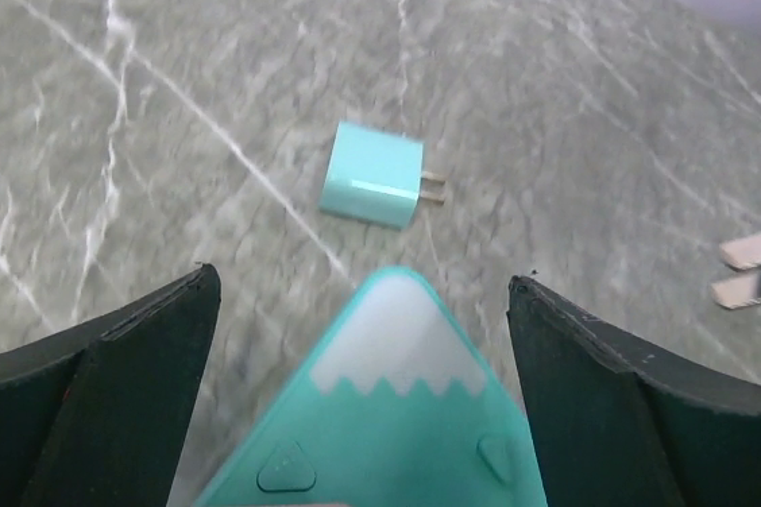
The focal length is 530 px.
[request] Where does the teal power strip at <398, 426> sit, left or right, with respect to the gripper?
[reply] Right.
